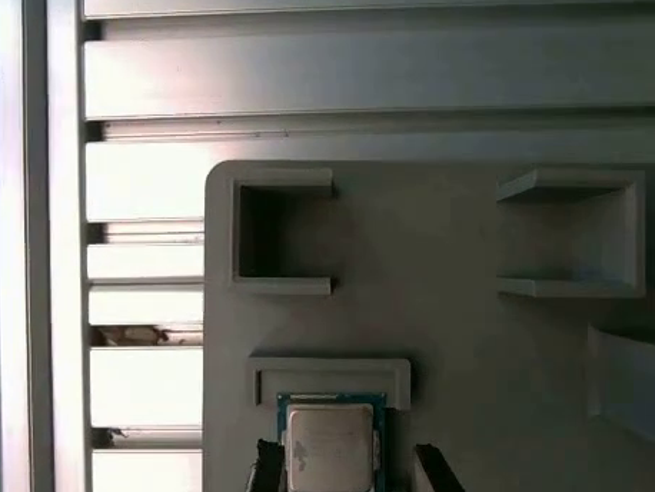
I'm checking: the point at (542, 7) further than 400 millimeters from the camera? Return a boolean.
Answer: False
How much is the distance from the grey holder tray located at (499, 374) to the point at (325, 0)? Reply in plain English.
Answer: The distance is about 156 millimeters.
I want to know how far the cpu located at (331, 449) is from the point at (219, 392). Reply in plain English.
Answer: Close to 46 millimeters.
